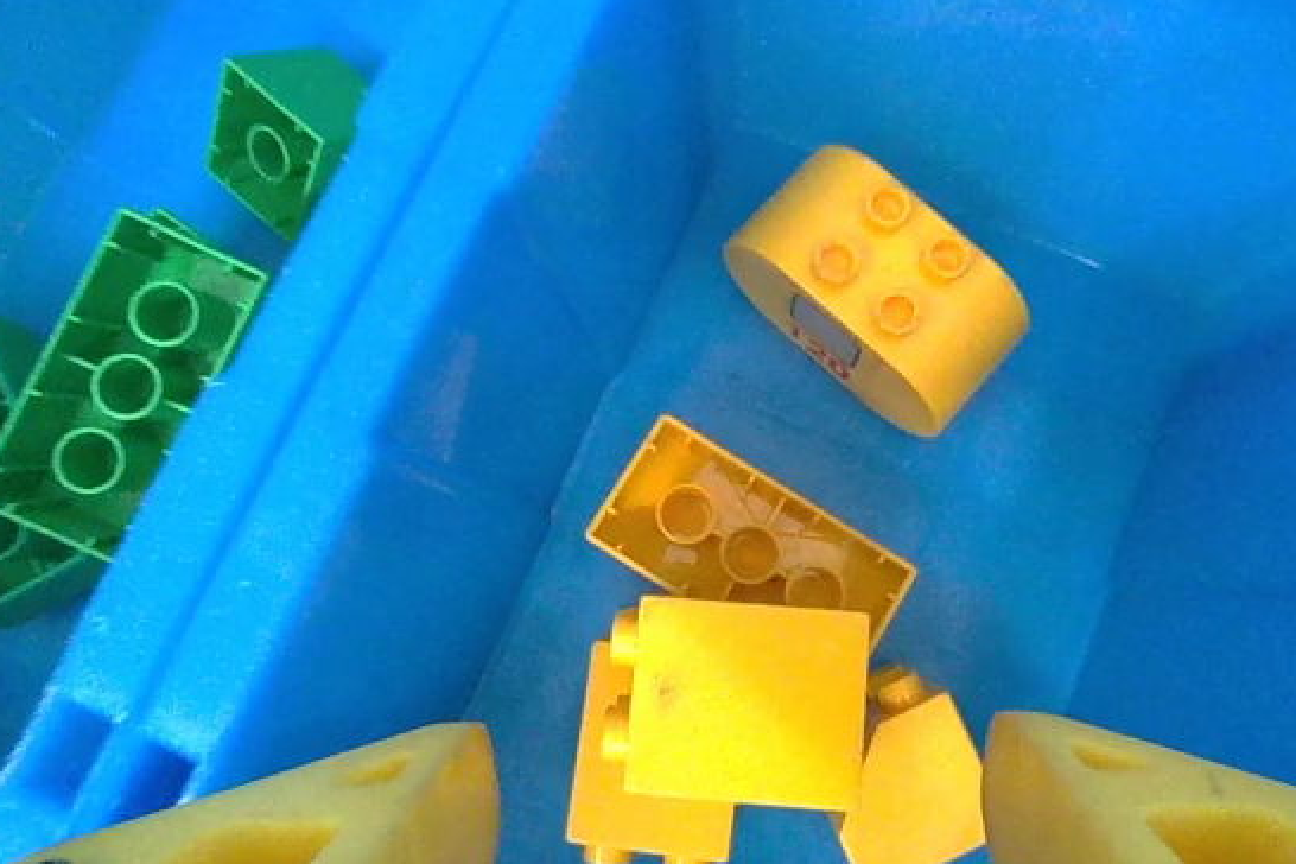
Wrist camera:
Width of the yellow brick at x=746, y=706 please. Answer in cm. 3.7
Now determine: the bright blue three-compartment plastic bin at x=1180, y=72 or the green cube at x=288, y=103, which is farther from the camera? green cube
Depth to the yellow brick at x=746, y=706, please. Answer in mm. 150
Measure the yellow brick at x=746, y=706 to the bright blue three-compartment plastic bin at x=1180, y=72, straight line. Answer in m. 0.131
